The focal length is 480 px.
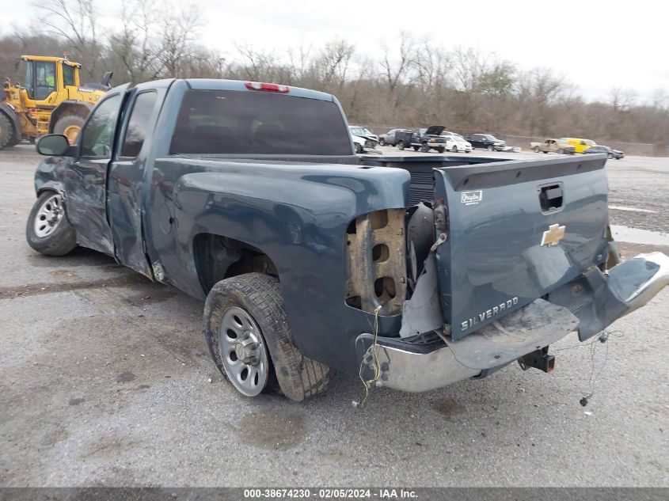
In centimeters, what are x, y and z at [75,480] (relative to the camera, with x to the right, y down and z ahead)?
(-129, 114, 241)

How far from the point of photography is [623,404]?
3.21 meters

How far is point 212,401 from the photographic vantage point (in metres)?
3.14

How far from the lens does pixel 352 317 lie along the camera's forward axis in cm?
236

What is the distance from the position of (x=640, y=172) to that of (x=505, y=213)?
27.2 meters

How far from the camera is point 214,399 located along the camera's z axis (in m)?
3.17

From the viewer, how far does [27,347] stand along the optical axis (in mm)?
3775

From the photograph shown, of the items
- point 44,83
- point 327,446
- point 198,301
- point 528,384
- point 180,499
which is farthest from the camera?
point 44,83

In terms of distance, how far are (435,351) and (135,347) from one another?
2610 mm

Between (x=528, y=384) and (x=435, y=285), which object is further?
(x=528, y=384)

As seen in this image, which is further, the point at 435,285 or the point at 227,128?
the point at 227,128

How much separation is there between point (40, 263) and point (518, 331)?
18.5 ft

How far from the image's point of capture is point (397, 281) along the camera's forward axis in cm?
237

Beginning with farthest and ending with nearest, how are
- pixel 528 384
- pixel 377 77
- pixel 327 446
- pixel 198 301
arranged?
pixel 377 77, pixel 198 301, pixel 528 384, pixel 327 446

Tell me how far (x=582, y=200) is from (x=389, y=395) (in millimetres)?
1767

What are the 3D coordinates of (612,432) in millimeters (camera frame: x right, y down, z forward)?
(1666, 1091, 2904)

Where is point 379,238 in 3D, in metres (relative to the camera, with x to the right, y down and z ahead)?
(0.22, -0.06, 2.36)

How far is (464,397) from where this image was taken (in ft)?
10.7

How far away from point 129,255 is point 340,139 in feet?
7.35

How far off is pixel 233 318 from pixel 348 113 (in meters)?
66.1

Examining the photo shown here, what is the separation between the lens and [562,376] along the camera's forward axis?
11.7ft

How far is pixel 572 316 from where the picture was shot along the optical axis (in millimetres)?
2773

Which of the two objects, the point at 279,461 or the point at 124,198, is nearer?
the point at 279,461
